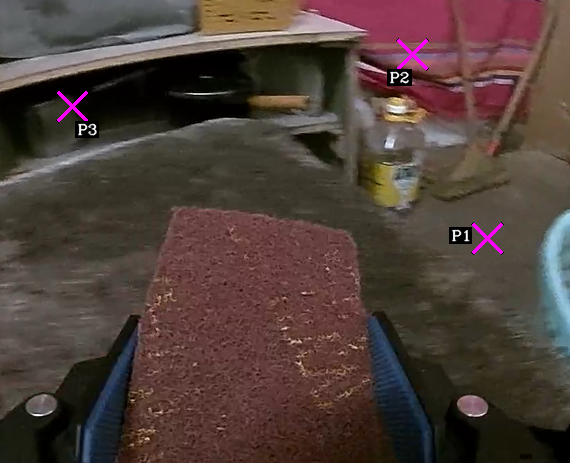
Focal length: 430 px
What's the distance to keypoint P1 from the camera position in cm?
about 109.9 centimetres
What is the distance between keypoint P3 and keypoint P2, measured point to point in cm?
about 97.5 centimetres
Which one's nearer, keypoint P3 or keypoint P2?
keypoint P3
